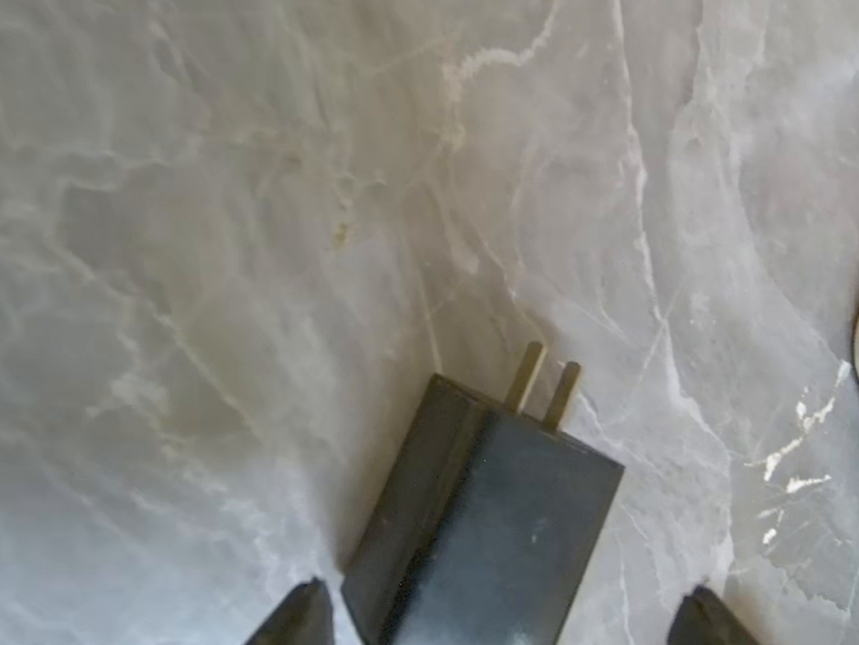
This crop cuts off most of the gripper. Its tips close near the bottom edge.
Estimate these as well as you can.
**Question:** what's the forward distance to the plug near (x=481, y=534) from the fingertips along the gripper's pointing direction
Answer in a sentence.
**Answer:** The axial distance from the jaws to the plug near (x=481, y=534) is 1.8cm.

